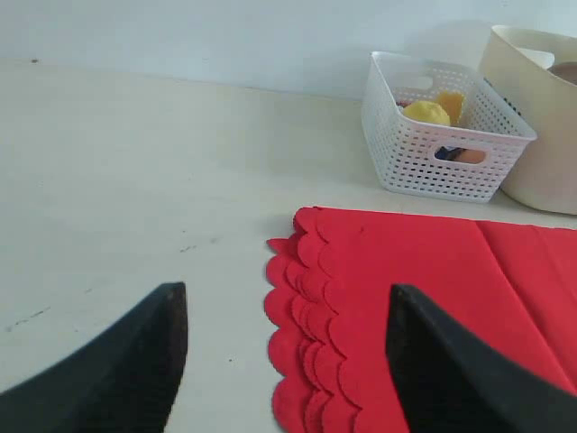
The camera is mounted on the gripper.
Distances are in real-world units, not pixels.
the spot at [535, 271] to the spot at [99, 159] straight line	43.5 cm.
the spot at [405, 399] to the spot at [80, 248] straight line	31.5 cm.
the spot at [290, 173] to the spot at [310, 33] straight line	24.1 cm.
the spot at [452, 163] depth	46.8 cm.
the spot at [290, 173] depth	49.2 cm.
